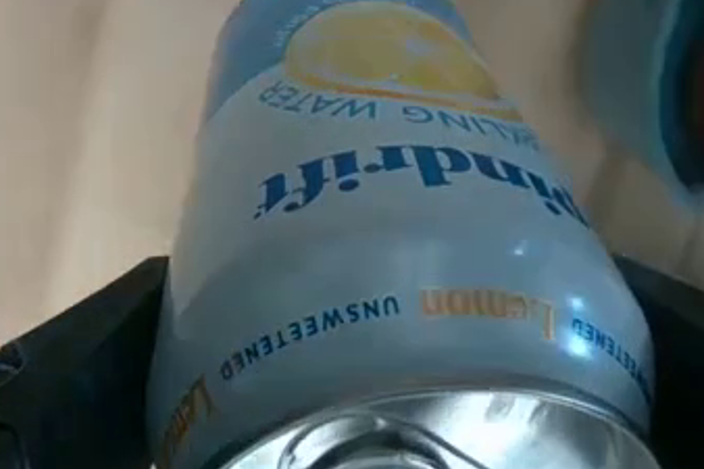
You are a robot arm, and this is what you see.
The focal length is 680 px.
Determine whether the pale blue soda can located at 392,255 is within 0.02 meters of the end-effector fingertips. no
